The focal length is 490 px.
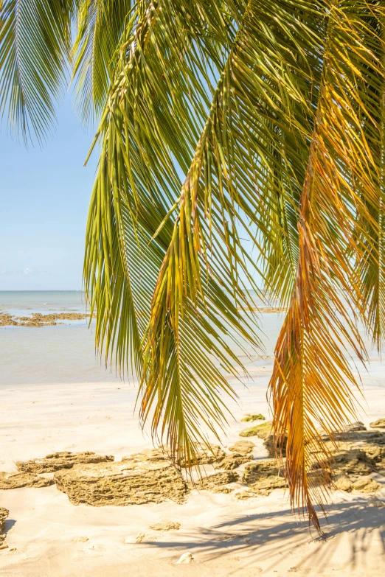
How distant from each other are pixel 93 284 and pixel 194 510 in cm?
217

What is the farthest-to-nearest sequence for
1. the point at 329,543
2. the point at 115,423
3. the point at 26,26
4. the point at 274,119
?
the point at 115,423 > the point at 26,26 > the point at 329,543 > the point at 274,119

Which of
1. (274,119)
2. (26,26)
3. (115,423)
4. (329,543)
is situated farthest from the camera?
(115,423)

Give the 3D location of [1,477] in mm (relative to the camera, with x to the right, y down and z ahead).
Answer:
(-1603, 1594, 4105)

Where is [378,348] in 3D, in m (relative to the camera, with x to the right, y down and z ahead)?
(1.58, 0.51, 4.14)

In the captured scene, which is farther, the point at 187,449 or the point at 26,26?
the point at 26,26

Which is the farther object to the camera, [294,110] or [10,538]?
[10,538]

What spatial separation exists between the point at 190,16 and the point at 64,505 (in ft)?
11.0

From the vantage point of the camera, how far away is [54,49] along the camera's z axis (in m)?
4.64

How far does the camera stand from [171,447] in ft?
8.20

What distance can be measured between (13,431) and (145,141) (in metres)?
4.48

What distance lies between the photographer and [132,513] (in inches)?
139

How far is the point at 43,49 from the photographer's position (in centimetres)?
461

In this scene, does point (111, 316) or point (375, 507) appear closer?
point (111, 316)

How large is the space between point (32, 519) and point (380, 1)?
3840mm

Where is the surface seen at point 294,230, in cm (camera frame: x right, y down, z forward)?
(69, -40, 331)

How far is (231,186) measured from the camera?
6.48ft

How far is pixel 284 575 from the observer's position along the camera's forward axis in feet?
8.87

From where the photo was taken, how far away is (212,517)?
348 cm

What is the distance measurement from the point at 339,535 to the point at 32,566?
1.89 metres

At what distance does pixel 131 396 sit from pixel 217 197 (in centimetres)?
661

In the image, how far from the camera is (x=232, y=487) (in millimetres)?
4008

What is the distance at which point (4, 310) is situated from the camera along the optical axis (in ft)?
119
